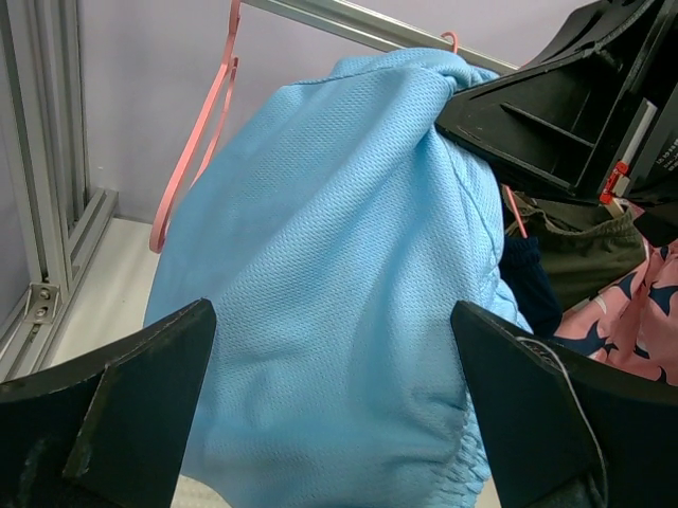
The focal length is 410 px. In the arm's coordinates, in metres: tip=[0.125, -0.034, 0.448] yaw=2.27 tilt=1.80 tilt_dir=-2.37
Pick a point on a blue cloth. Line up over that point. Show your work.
Blue cloth: at (335, 232)
Spot straight below the gripper: (323, 338)
Error right in the image ≈ -0.007 m, after correcting for the viewing angle (in raw pixels, the point is right of the landing spot)
Error up in the image ≈ 0.021 m
Image right, in the arm's axes = (cos(yaw), sin(yaw)) = (cos(2.27), sin(2.27)) = (-0.644, 0.765)
Image up, in the arm's axes = (-sin(yaw), cos(yaw)) = (-0.765, -0.644)
Move = error right × image right + error up × image up = -0.007 × (-0.644, 0.765) + 0.021 × (-0.765, -0.644) = (-0.012, -0.019) m
Goal = tip + move = (0.125, -0.034) + (-0.012, -0.019) = (0.113, -0.053) m
Length of the move = √((-0.012)² + (-0.019)²) = 0.022 m
Lined up before the move (within 0.02 m)? 0.022 ≥ 0.02, so no
